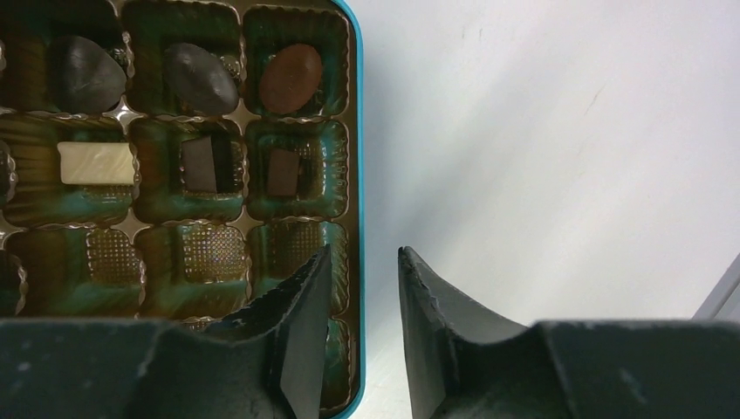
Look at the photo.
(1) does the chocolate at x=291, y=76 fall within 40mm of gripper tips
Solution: Nope
